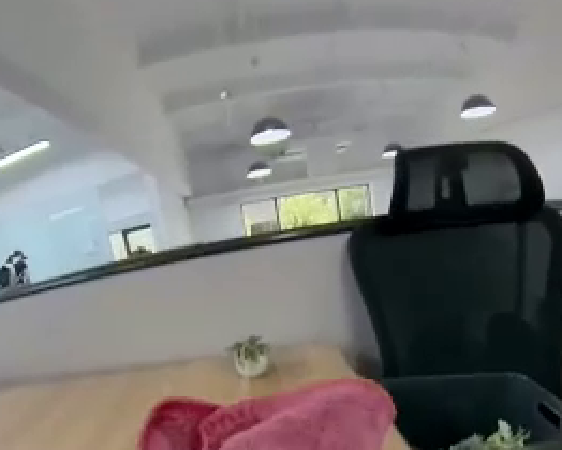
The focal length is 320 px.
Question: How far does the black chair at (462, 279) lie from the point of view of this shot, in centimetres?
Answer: 70.6 cm or so.

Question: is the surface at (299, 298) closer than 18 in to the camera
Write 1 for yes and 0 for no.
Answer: 0

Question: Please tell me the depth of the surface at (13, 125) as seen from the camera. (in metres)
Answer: It's 3.984 m away.

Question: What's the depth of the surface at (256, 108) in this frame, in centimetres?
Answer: 604.0 cm, roughly.

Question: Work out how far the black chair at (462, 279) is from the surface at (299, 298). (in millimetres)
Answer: ~368 mm

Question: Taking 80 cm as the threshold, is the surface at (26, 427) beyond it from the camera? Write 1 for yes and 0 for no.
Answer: 0

